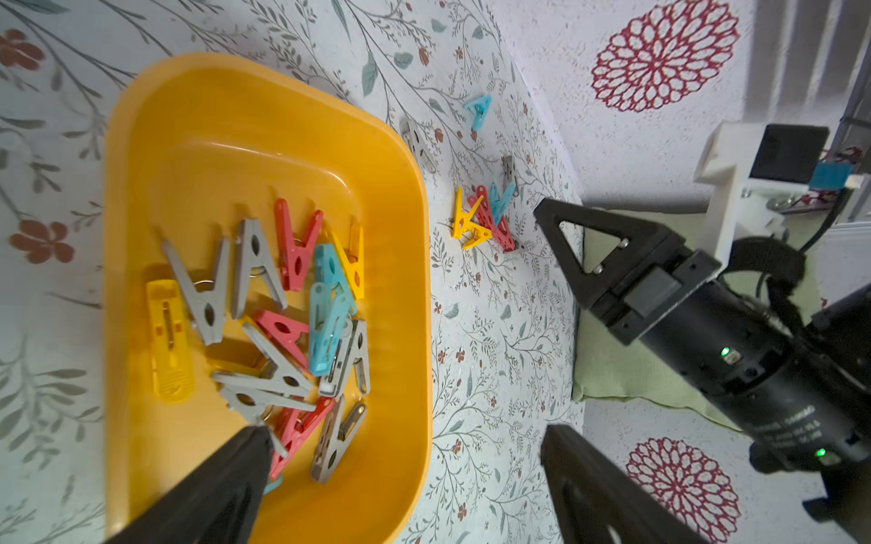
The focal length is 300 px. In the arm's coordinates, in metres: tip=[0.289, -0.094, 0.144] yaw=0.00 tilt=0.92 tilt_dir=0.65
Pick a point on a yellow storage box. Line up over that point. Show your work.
Yellow storage box: at (213, 156)
Where the gripper would land: (265, 368)
Offset right in the image ≈ -0.024 m
Offset up in the image ≈ 0.115 m
Image right, in the arm's axes = (cos(yaw), sin(yaw)) = (cos(0.00), sin(0.00)) = (1.000, 0.000)
Image up, in the arm's axes = (-sin(yaw), cos(yaw)) = (0.000, 1.000)
Move = offset right × image right + offset up × image up = -0.024 × (1.000, 0.000) + 0.115 × (0.000, 1.000) = (-0.024, 0.115) m
Goal = tip + move = (0.289, -0.094) + (-0.024, 0.115) = (0.265, 0.021) m
Distance to move = √((-0.024)² + 0.115²) = 0.117 m
Lined up before the move (within 0.02 m)? 0.117 ≥ 0.02, so no
